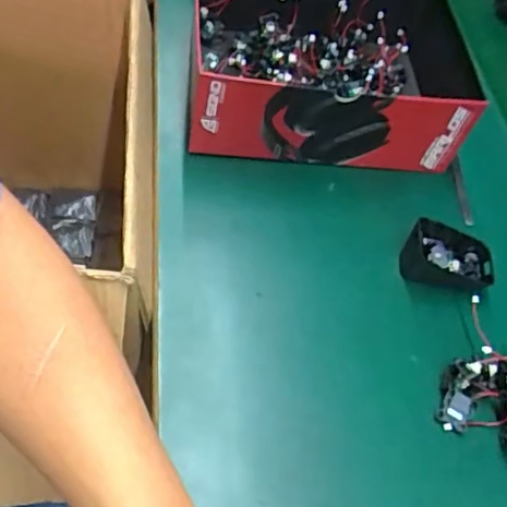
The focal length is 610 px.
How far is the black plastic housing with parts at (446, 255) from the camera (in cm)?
48.3
